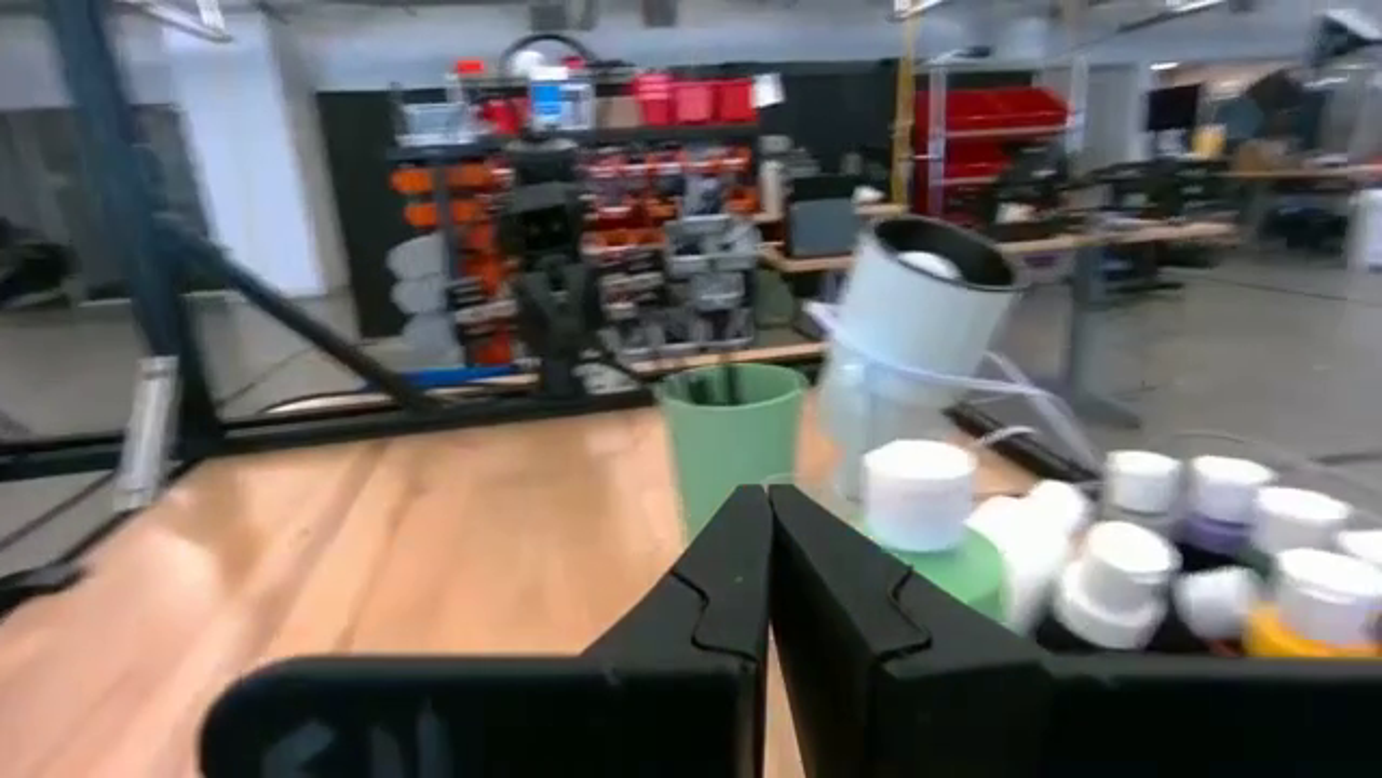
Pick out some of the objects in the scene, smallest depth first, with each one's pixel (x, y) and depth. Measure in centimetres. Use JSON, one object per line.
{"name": "white cylindrical container", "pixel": [918, 495], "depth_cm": 18.1}
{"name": "white cylindrical container", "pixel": [1320, 597], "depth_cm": 23.1}
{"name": "white cylindrical container", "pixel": [1126, 567], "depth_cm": 26.1}
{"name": "white cylindrical container", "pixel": [1076, 608], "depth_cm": 27.3}
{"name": "white cylindrical container", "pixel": [1285, 517], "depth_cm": 27.5}
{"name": "white cylindrical container", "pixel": [1214, 604], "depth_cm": 28.7}
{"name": "white cylindrical container", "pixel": [1218, 489], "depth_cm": 30.3}
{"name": "white cylindrical container", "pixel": [1143, 487], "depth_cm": 31.3}
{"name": "white cylindrical container", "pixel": [1061, 506], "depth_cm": 31.7}
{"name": "green cup", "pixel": [715, 448], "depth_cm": 39.1}
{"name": "red storage bin", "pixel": [653, 94], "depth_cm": 212.5}
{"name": "red storage bin", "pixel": [694, 100], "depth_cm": 216.0}
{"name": "red storage bin", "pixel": [737, 104], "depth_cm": 219.7}
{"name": "metal shelving rack", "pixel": [938, 137], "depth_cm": 437.3}
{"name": "red storage bin", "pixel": [966, 111], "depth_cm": 441.4}
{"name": "red storage bin", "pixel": [1022, 106], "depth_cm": 444.1}

